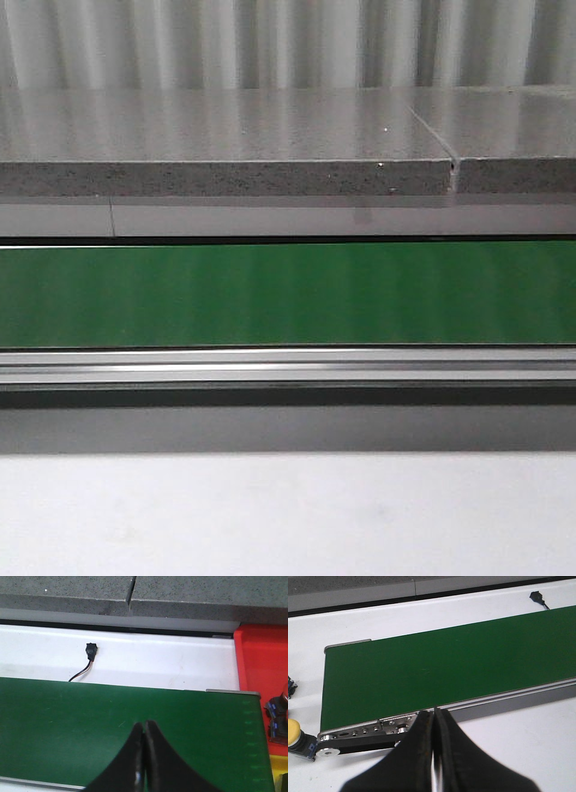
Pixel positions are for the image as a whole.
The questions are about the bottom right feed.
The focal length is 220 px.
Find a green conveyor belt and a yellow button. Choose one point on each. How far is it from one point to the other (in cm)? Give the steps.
Green conveyor belt: at (436, 670), depth ≈ 34.4 cm
Yellow button: at (293, 732), depth ≈ 28.3 cm
Offset in the image plane ≈ 20.0 cm
Depth offset = 34.4 − 28.3 = 6.1 cm
Distance = √(offset in the image plane² + depth offset²) = √(20.0² + 6.1²) = 20.9 cm
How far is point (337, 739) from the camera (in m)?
0.284
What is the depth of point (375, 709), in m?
0.307
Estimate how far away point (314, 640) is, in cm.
47.8
